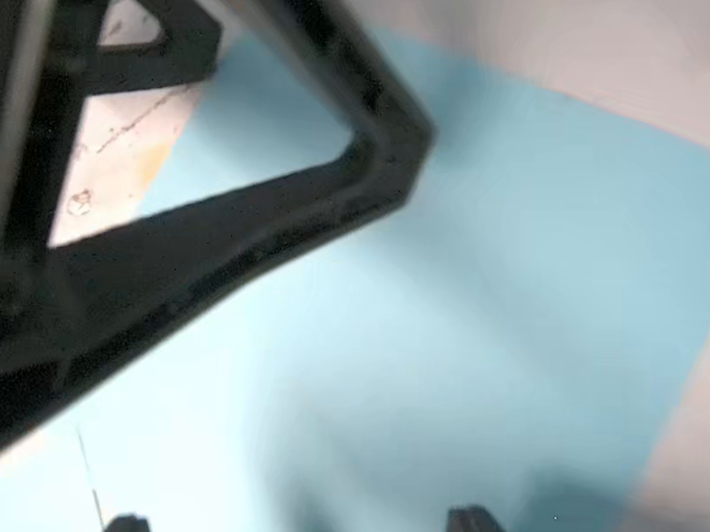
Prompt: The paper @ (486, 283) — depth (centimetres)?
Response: 12.2 cm

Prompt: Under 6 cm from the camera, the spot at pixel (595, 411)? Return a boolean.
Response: false

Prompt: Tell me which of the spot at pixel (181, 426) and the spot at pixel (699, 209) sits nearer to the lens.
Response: the spot at pixel (699, 209)

